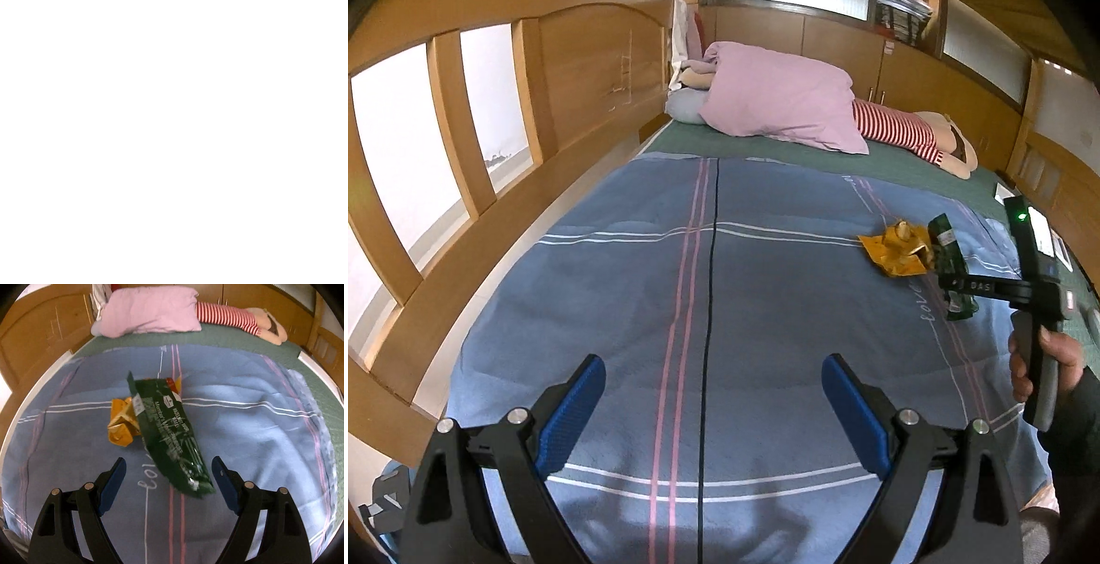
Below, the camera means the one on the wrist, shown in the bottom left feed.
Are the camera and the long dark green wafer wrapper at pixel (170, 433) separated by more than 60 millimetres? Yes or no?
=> yes
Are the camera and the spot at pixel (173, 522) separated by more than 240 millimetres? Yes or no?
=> no
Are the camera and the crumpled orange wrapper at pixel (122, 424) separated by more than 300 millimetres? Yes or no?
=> no
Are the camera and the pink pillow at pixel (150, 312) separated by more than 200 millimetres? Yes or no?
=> yes
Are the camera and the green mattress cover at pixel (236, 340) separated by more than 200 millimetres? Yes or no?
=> yes
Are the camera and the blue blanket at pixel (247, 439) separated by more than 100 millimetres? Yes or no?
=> yes
